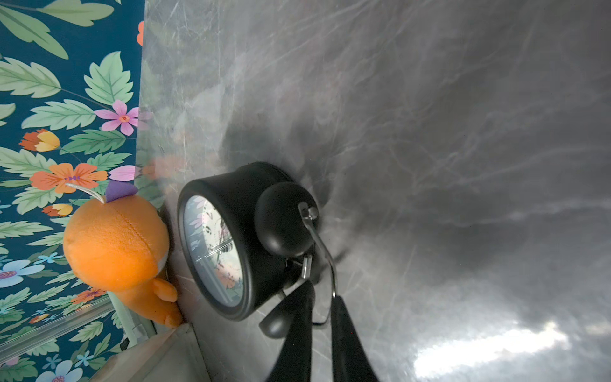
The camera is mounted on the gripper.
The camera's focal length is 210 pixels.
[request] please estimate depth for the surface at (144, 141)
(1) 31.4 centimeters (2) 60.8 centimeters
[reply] (1)
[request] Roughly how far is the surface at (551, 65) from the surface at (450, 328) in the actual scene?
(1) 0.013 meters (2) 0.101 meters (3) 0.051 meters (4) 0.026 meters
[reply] (2)
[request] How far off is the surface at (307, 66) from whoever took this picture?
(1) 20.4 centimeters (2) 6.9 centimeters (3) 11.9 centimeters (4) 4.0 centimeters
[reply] (3)
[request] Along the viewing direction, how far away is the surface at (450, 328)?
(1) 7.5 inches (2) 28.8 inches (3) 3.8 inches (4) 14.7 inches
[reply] (3)
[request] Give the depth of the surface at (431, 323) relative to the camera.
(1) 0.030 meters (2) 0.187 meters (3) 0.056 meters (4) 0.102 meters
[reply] (4)
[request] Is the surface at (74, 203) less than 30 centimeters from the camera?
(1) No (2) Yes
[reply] (1)
